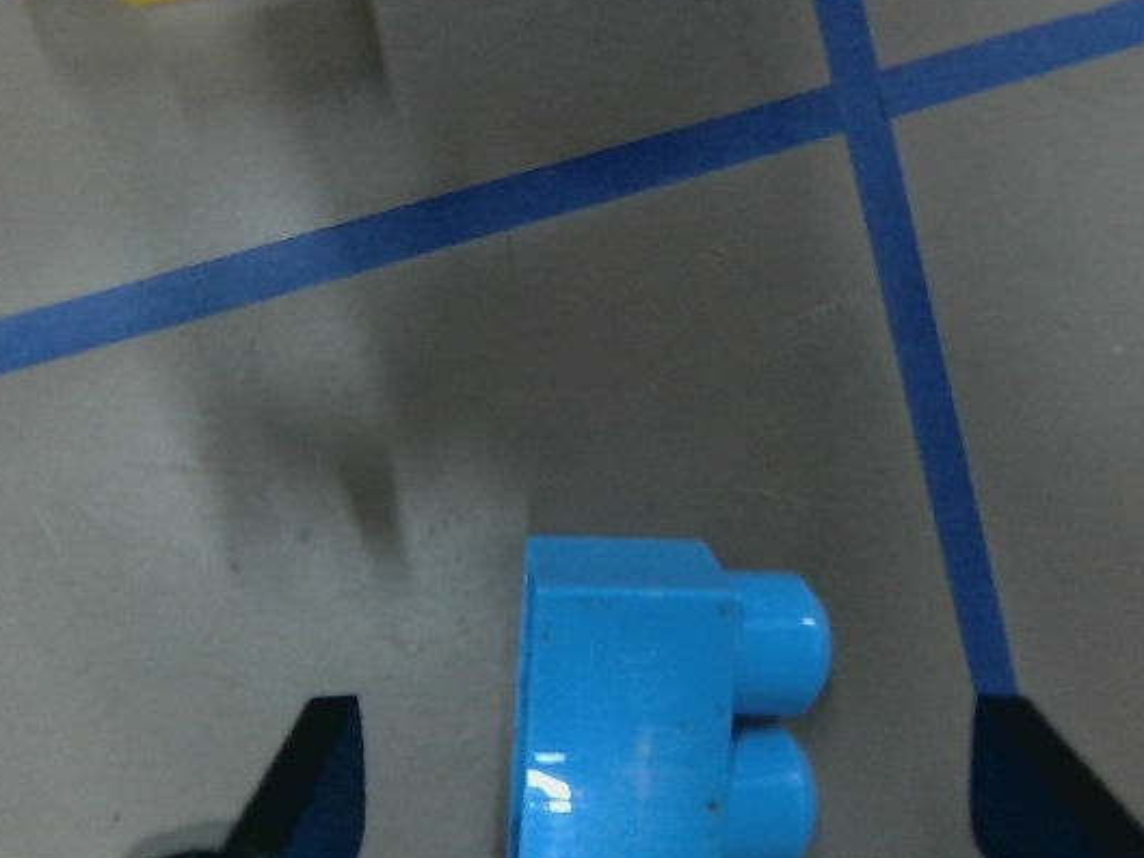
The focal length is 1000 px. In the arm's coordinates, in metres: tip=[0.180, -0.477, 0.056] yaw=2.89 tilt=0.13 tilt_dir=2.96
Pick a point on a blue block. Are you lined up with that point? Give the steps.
Blue block: at (649, 647)
Spot straight below the gripper: (652, 664)
Gap right in the image ≈ -0.001 m
Gap up in the image ≈ 0.003 m
Image right, in the arm's axes = (cos(yaw), sin(yaw)) = (cos(2.89), sin(2.89)) = (-0.969, 0.249)
Image up, in the arm's axes = (-sin(yaw), cos(yaw)) = (-0.249, -0.969)
Move = gap right * image right + gap up * image up = -0.001 * (-0.969, 0.249) + 0.003 * (-0.249, -0.969) = (0.000, -0.003) m
New position = tip + move = (0.180, -0.477) + (0.000, -0.003) = (0.180, -0.480) m
Length of the move = sqrt(0.000^2 + (-0.003)^2) = 0.003 m
Lined up (within 0.02 m)? 0.003 < 0.02, so yes
